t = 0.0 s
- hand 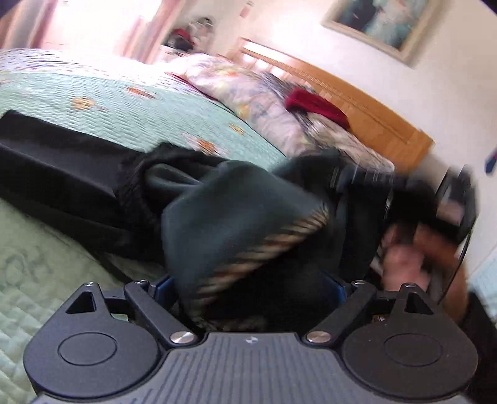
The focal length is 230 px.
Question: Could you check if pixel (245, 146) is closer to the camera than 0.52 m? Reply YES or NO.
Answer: NO

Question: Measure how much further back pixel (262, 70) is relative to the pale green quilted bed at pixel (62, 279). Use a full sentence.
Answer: The extra depth of pixel (262, 70) over the pale green quilted bed at pixel (62, 279) is 1.392 m.

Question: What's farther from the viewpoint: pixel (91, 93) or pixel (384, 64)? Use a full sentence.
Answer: Depth comparison of pixel (91, 93) and pixel (384, 64): the farther is pixel (384, 64).

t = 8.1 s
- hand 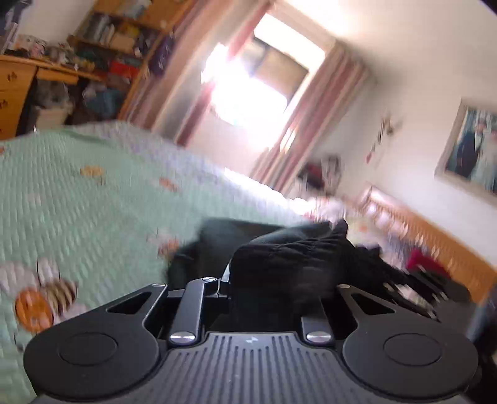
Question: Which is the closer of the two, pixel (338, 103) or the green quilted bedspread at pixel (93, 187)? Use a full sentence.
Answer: Of pixel (338, 103) and the green quilted bedspread at pixel (93, 187), the camera is closer to the green quilted bedspread at pixel (93, 187).

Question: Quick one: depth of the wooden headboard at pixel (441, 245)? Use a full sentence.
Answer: The estimated depth of the wooden headboard at pixel (441, 245) from the camera is 1.192 m.

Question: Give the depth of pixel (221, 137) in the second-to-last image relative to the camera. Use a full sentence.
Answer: Judging by eye, pixel (221, 137) in the second-to-last image is 0.693 m from the camera.

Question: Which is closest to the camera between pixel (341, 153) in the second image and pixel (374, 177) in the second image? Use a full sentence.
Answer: Weighing pixel (341, 153) in the second image against pixel (374, 177) in the second image for camera distance, the nearer is pixel (374, 177) in the second image.

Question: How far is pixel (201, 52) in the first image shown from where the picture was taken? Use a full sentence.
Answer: Measured from the camera, pixel (201, 52) in the first image shown is 2.020 m away.

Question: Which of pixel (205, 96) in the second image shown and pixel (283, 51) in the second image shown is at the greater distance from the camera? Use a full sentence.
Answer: Looking at pixel (205, 96) in the second image shown and pixel (283, 51) in the second image shown, the one further back is pixel (283, 51) in the second image shown.

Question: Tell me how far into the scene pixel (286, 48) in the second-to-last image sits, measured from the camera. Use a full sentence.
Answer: The range from the camera to pixel (286, 48) in the second-to-last image is 1.511 m.

